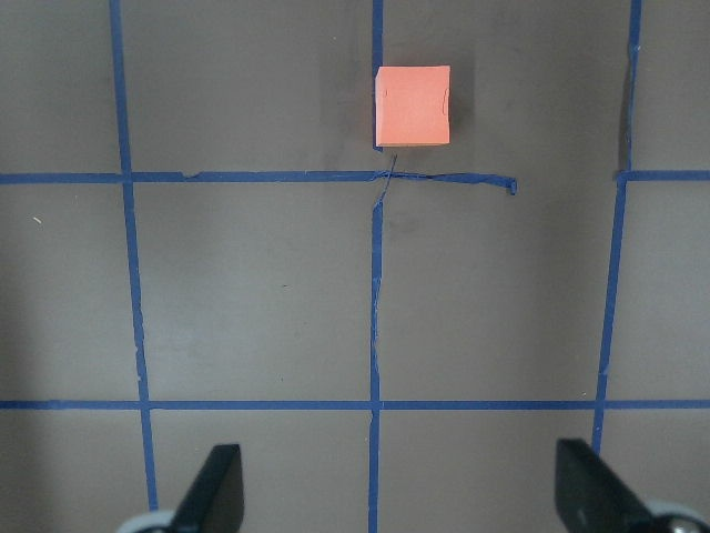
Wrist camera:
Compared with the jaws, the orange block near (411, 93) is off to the right.
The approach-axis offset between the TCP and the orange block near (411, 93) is 0.289 meters.
